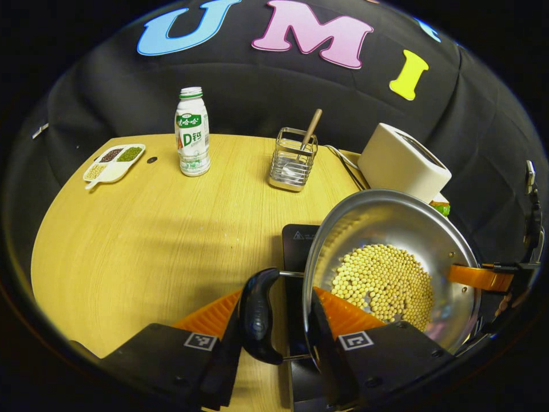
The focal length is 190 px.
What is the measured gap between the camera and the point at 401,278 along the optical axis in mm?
191

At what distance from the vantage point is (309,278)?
11.7cm

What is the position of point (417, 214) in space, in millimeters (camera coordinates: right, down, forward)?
(202, 13, 200)

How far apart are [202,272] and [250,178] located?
229 mm

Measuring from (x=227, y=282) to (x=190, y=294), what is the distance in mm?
53

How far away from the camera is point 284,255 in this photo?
196 mm

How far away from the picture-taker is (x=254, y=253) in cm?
24.8

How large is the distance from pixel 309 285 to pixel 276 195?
0.791 ft

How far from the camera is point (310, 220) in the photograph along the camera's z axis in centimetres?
30.5

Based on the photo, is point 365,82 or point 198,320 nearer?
point 198,320

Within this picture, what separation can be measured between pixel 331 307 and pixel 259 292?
51mm

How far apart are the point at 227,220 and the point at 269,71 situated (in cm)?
51.1

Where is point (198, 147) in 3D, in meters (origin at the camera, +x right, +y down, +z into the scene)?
(-0.142, -0.124, 0.304)

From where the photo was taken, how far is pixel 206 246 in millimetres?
243

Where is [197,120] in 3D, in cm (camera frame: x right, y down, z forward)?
(-13.2, -16.7, 26.2)

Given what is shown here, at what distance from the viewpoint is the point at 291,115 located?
0.539m

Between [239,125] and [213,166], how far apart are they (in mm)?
263

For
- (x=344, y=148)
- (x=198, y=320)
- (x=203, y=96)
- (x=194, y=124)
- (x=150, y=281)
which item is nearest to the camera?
(x=198, y=320)

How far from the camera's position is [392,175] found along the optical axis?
1.066ft

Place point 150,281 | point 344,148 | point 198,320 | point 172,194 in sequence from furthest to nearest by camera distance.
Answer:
point 344,148, point 172,194, point 150,281, point 198,320

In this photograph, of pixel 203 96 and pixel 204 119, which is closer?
pixel 204 119

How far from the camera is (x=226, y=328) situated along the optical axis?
78 mm
